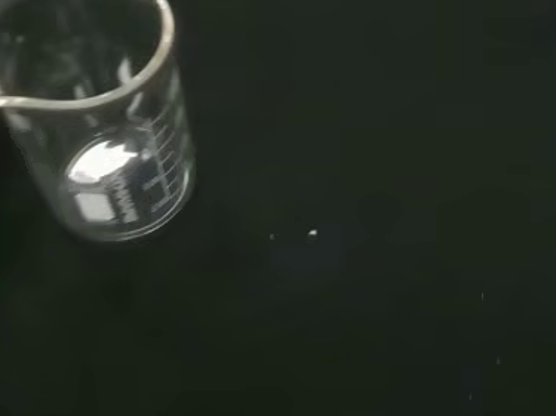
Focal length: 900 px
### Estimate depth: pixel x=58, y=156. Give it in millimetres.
339 mm

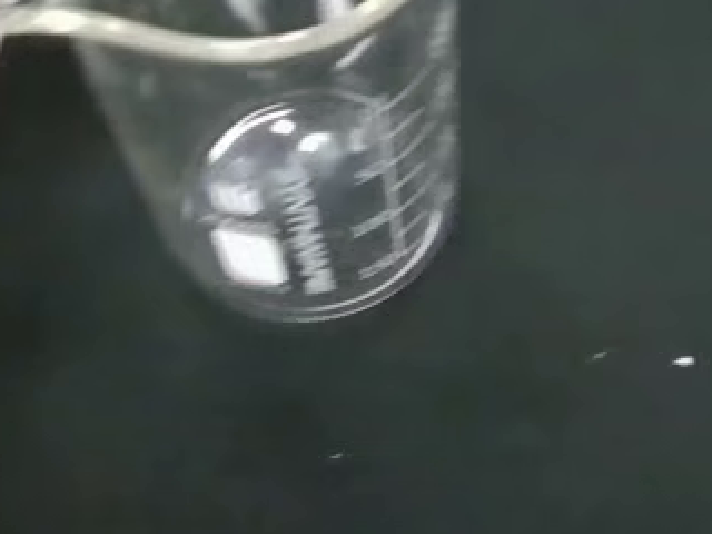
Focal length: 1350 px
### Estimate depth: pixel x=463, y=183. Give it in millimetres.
296 mm

